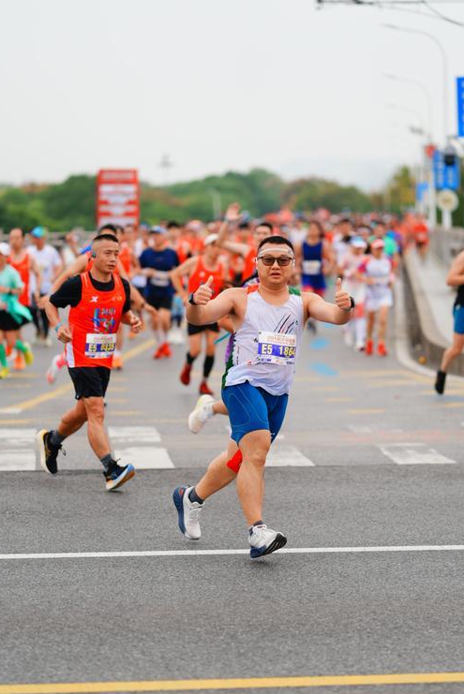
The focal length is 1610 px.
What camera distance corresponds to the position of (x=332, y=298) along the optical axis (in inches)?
1588

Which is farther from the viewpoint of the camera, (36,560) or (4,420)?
(4,420)

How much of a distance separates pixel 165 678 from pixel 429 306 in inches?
961

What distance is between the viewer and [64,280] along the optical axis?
11951 millimetres

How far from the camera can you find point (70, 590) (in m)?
7.41

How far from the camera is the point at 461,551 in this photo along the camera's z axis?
330 inches

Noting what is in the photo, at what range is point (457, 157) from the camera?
4370 centimetres

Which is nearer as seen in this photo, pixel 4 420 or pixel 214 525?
pixel 214 525

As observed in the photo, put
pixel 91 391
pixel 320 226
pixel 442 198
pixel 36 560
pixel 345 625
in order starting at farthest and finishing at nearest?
1. pixel 442 198
2. pixel 320 226
3. pixel 91 391
4. pixel 36 560
5. pixel 345 625

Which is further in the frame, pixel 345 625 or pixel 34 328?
pixel 34 328

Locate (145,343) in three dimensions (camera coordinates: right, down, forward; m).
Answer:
(-1.46, -0.06, 27.28)

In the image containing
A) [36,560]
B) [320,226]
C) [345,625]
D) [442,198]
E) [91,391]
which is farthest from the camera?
[442,198]

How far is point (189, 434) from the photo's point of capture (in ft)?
46.7

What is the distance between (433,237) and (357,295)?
43.1 metres

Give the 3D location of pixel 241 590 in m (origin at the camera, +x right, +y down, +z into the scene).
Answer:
(0.04, 1.12, 7.37)

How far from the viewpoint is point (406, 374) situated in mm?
21148

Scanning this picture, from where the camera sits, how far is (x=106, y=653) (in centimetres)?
619

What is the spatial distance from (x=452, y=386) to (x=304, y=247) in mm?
8425

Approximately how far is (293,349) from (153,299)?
49.1 ft

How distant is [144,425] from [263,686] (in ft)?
30.3

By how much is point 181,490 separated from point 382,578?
59.3 inches

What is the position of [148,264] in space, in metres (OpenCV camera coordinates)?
(-1.20, -1.19, 23.22)

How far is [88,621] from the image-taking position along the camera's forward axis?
674 cm
